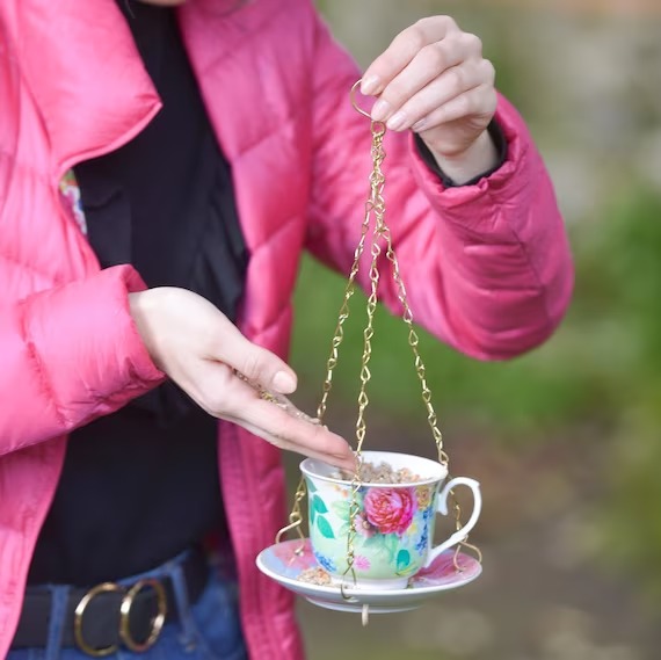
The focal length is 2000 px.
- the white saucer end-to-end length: 14 centimeters
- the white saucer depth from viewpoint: 127 centimeters
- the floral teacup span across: 9 centimeters
